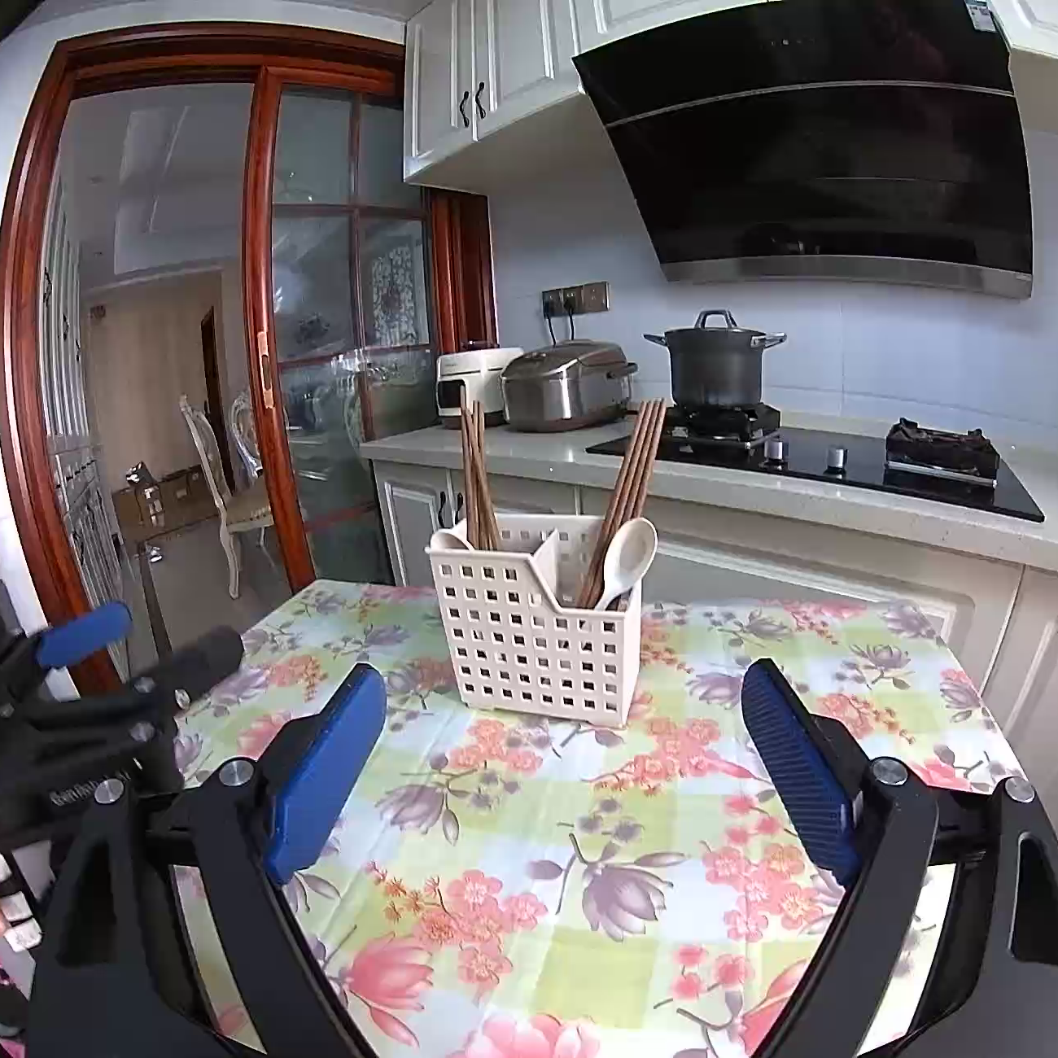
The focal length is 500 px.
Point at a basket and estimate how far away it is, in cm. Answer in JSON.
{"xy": [523, 652], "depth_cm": 36.5}
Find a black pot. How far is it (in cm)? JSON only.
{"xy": [714, 361], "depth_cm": 87.1}
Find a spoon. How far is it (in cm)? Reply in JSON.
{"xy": [632, 548], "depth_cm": 36.5}
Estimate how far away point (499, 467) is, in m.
0.987
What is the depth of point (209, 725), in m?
0.365
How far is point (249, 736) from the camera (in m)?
0.359
